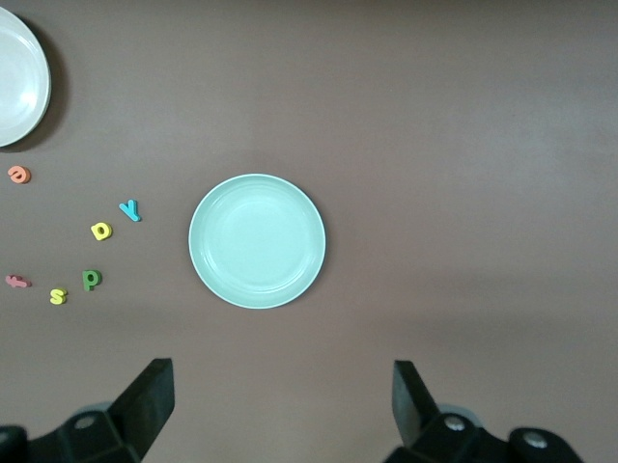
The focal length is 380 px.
- Verify: TCP axis passes within 1 in of the blue plate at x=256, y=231.
- no
- If the end effector travels 6.7 in straight along where it's pointed, does it stop short of the blue plate?
- yes
